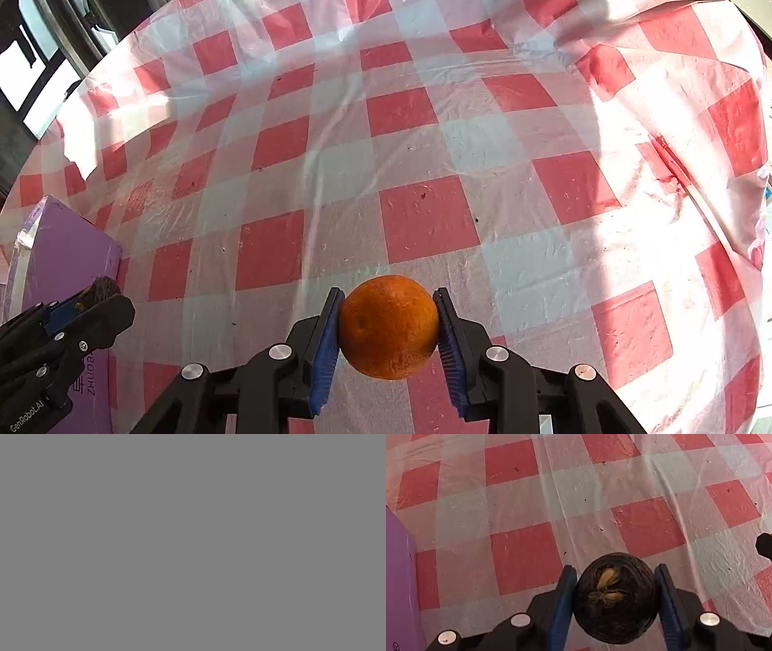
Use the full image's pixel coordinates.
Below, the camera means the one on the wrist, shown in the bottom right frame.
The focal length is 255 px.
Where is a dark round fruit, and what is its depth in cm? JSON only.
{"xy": [616, 600], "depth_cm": 9.8}
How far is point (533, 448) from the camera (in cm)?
26.5
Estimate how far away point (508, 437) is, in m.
0.270
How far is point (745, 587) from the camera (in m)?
0.215
